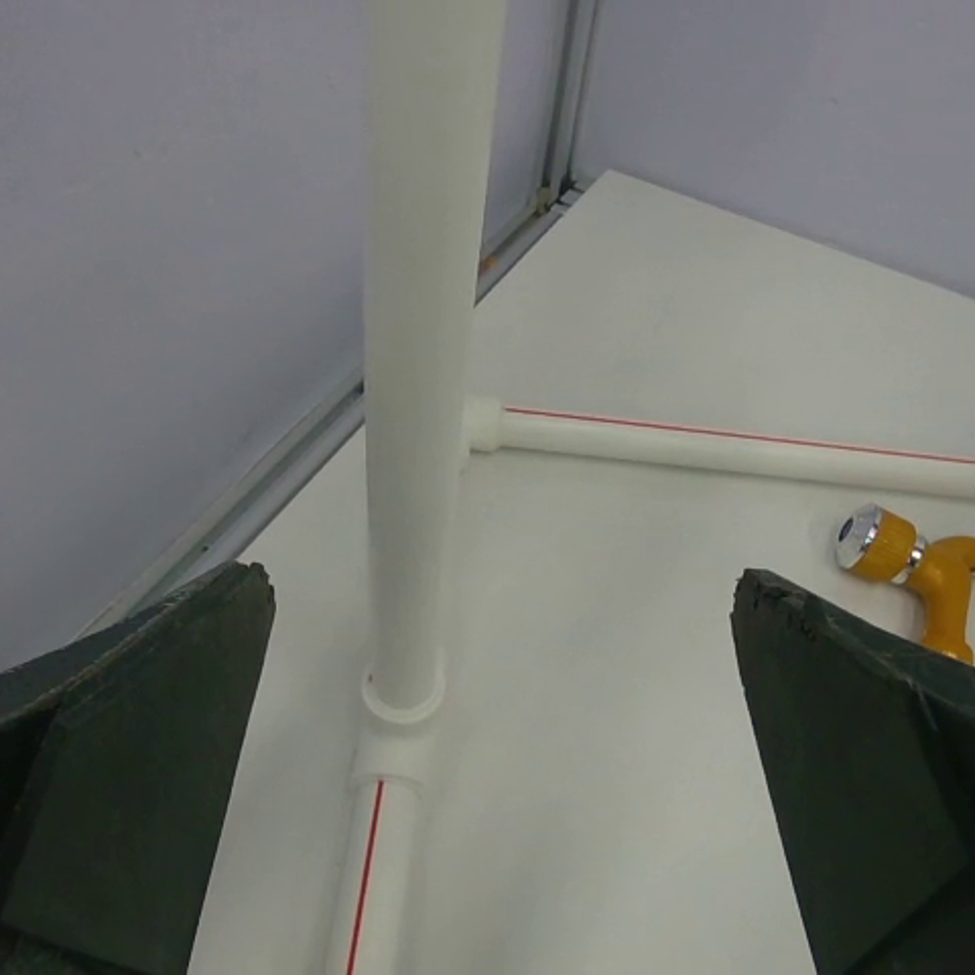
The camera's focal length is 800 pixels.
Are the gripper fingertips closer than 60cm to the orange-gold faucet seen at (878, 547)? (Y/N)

Y.

